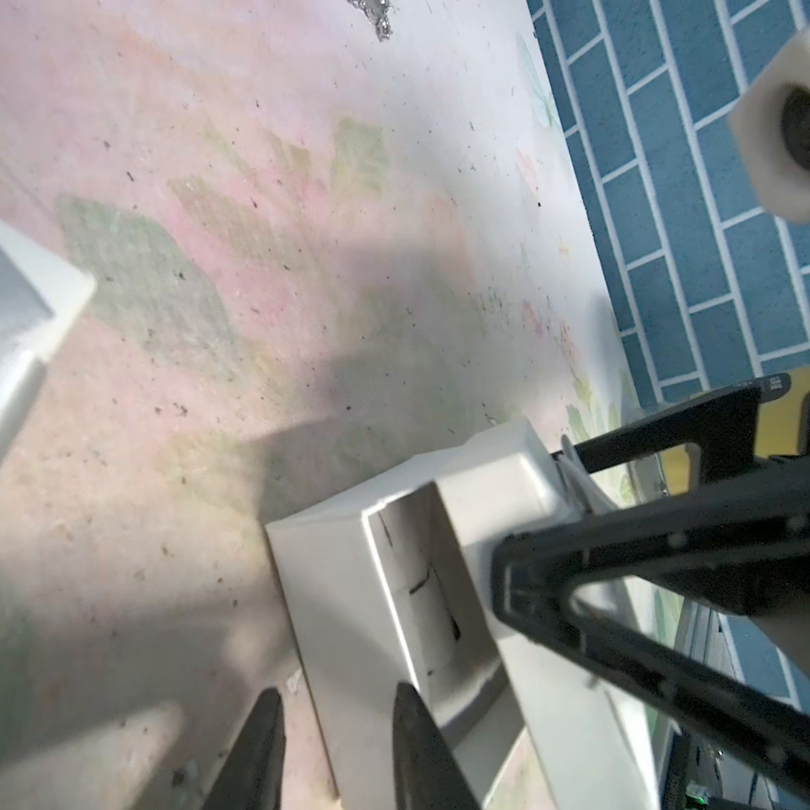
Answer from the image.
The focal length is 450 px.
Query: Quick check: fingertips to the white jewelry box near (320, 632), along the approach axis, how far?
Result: 1.4 cm
